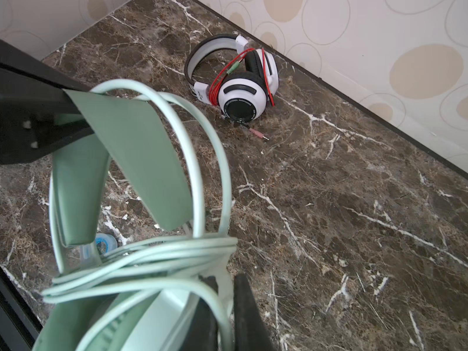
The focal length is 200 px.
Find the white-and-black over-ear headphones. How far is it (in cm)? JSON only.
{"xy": [241, 91], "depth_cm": 36.4}
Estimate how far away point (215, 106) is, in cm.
45.8
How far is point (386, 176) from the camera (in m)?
0.413
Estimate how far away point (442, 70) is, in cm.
36.2
